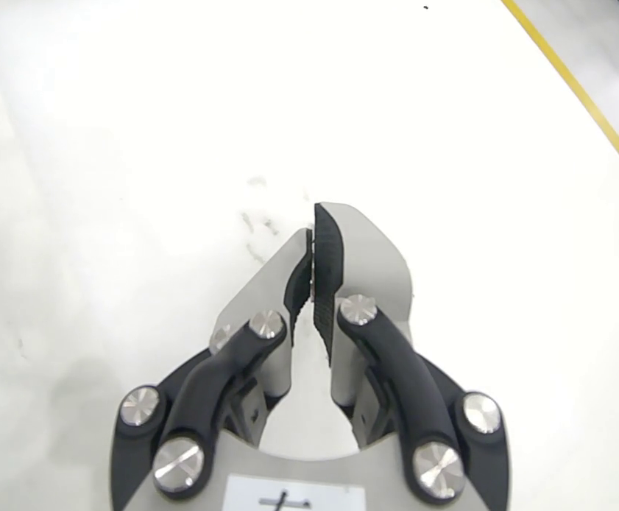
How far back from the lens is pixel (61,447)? around 0.142 metres
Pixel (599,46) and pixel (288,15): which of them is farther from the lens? pixel (599,46)
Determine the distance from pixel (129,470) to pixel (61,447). around 0.113 metres
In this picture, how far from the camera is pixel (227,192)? around 0.184 metres
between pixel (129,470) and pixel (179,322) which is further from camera pixel (179,322)
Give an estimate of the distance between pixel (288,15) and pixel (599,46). around 2.448 metres
